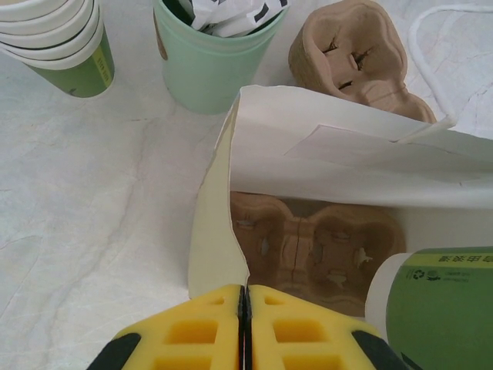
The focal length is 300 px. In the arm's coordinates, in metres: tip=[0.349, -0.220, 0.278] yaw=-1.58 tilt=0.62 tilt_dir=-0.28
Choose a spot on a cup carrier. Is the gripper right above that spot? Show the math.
Cup carrier: at (316, 250)
Where the gripper would land: (200, 247)
Offset right in the picture ≈ 0.122 m
Offset up in the picture ≈ -0.003 m
Picture right, in the arm's axes = (cos(yaw), sin(yaw)) = (cos(-1.58), sin(-1.58)) = (-0.009, -1.000)
Picture up, in the arm's axes = (-sin(yaw), cos(yaw)) = (1.000, -0.009)
Move = offset right * picture right + offset up * picture up = 0.122 * (-0.009, -1.000) + (-0.003) * (1.000, -0.009) = (-0.004, -0.122) m
Target = tip + move = (0.349, -0.220) + (-0.004, -0.122) = (0.345, -0.342) m
Length of the move = sqrt((-0.004)^2 + (-0.122)^2) = 0.122 m
Lined up (within 0.02 m)? 0.122 >= 0.02, so no
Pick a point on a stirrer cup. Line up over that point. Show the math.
Stirrer cup: at (208, 65)
Where the gripper would land: (200, 247)
Offset right in the picture ≈ -0.002 m
Offset up in the picture ≈ 0.153 m
Picture right, in the arm's axes = (cos(yaw), sin(yaw)) = (cos(-1.58), sin(-1.58)) = (-0.009, -1.000)
Picture up, in the arm's axes = (-sin(yaw), cos(yaw)) = (1.000, -0.009)
Move = offset right * picture right + offset up * picture up = -0.002 * (-0.009, -1.000) + 0.153 * (1.000, -0.009) = (0.153, 0.001) m
Target = tip + move = (0.349, -0.220) + (0.153, 0.001) = (0.502, -0.219) m
Length of the move = sqrt(0.153^2 + 0.001^2) = 0.153 m
Lined up to begin with (within 0.02 m)? 0.153 >= 0.02, so no
